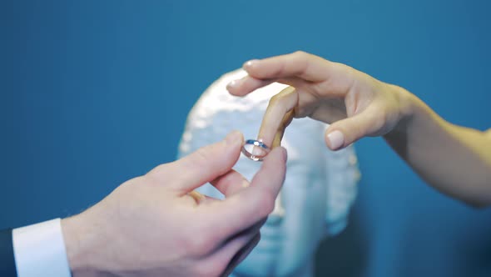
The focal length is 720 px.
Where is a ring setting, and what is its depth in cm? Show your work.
Pixel: (255, 149)
Opposite edges: (242, 146), (269, 152)
Span in the image = sqrt((269 - 242)^2 + (152 - 146)^2) = 28 px
True span ≈ 2.1 cm
Distance = focal length * true span / span in the image = 720 * 2.1 / 28 = 54.0 cm
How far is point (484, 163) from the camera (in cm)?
66.2
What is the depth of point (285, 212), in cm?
70.3
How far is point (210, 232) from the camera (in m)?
0.483
